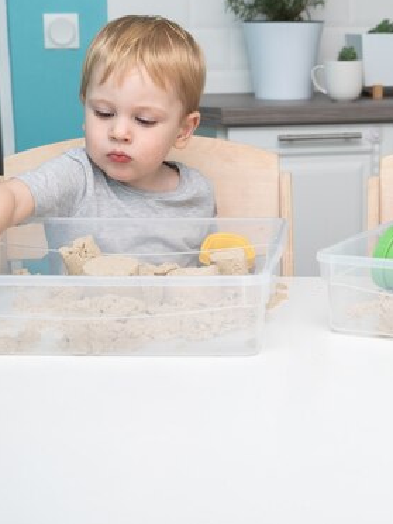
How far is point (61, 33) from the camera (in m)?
2.85
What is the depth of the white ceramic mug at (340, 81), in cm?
281.1
